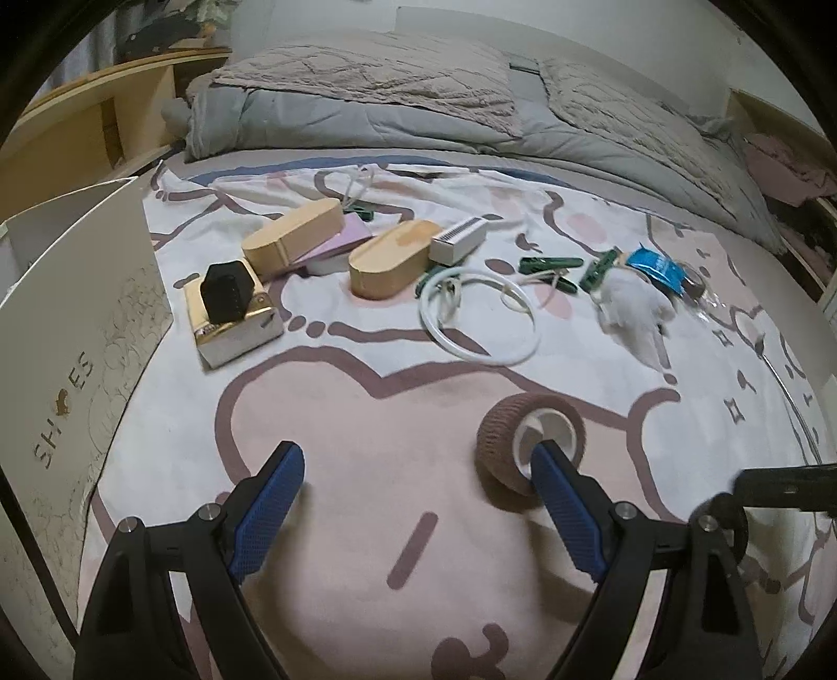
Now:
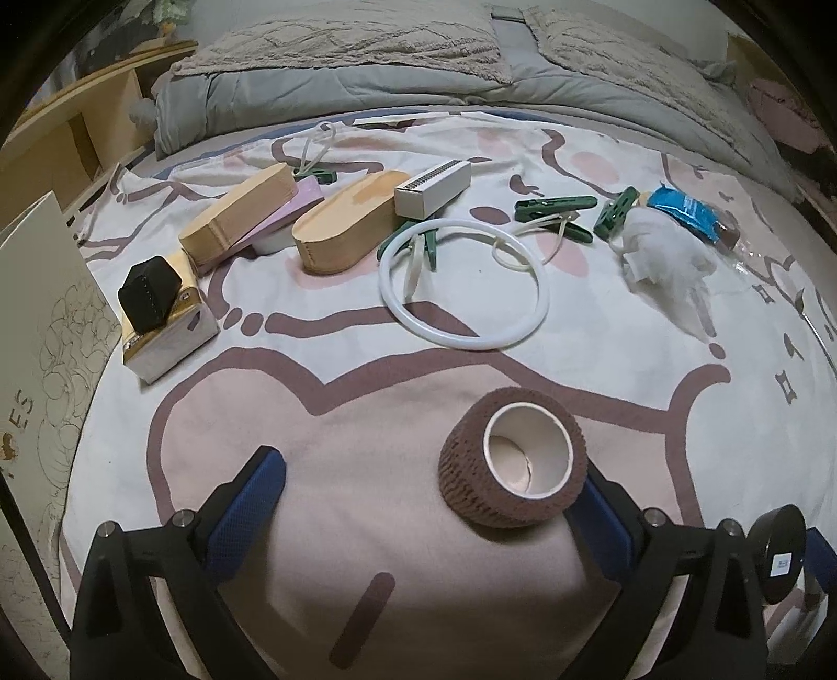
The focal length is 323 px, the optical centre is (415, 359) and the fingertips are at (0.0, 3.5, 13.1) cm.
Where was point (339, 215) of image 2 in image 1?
[387, 253]
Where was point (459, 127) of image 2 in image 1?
[477, 185]
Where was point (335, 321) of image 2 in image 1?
[385, 334]
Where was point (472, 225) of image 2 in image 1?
[486, 273]
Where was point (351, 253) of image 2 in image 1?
[395, 285]
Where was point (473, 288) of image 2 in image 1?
[486, 321]
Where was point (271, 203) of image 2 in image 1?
[325, 233]
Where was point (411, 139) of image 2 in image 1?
[437, 190]
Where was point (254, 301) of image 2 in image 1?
[314, 312]
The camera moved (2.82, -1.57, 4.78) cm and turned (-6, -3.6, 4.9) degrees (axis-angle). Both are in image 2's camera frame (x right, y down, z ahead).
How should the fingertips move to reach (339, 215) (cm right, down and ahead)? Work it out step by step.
Match in image 1: (387, 253)
Lens distortion: too large to triangulate
Depth by eye ≈ 15.9 cm
Right of the camera ≈ -4.1 cm
Down from the camera ≈ -7.8 cm
Offset = (right, down, depth) - fingertips = (-4.1, -7.8, 15.9) - (0.0, 3.5, 13.1) = (-4.1, -11.3, 2.8) cm
Between the fingers? no
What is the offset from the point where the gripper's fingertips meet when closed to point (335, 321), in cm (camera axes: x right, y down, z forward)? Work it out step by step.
Match in image 1: (385, 334)
Lens distortion: small
Without the rotation = (385, 334) rotated by (6, 3.6, -4.9) degrees = (402, 302)
Disparity in x = 402 - 335 = 67 px
Pixels from centre = 402 - 415 = -13 px
Depth = (focal length × move right - pixels from centre × move ahead) / disparity = (323 × 2.82 - (-13) × 4.78) / 67 = (910.86 - (-62.14)) / 67 = 973 / 67 = 14.5 cm
Right of the camera = (x - centre x) × depth / focal length = (335 - 415) × 14.5 / 323 = -3.6 cm
Down from the camera = (y - centre y) × depth / focal length = (321 - 359) × 14.5 / 323 = -1.7 cm
Offset = (right, down, depth) - fingertips = (-3.6, -1.7, 14.5) - (0.0, 3.5, 13.1) = (-3.6, -5.2, 1.4) cm
Between the fingers? no
